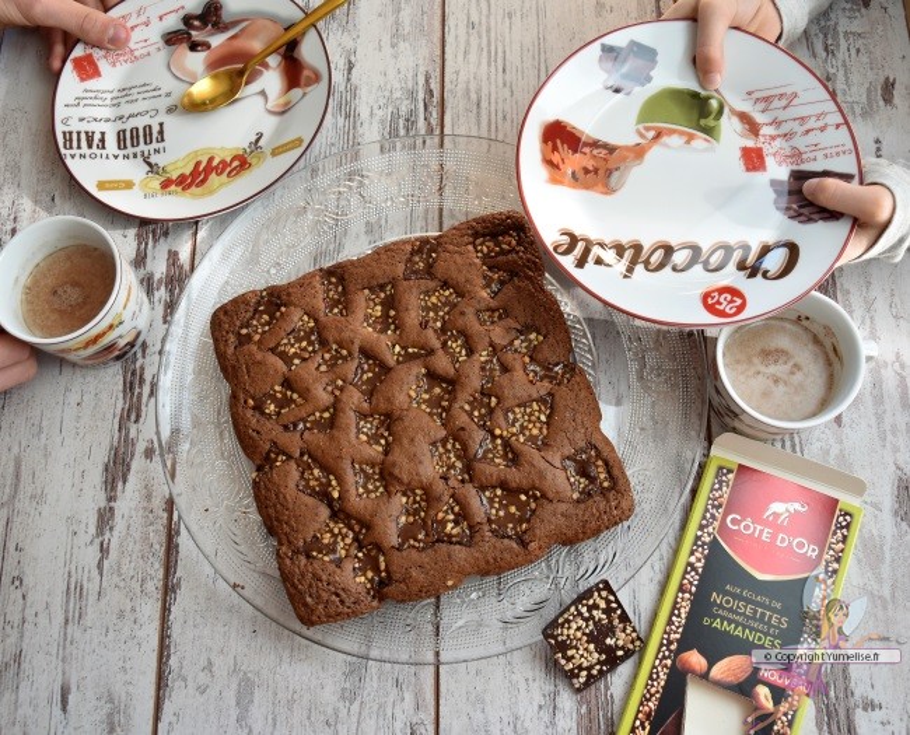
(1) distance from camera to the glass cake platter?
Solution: Roughly 72.7 centimeters from the viewpoint.
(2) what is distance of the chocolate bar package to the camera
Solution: It's 68.1 centimeters away.
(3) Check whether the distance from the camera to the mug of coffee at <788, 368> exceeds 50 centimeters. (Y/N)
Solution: Y.
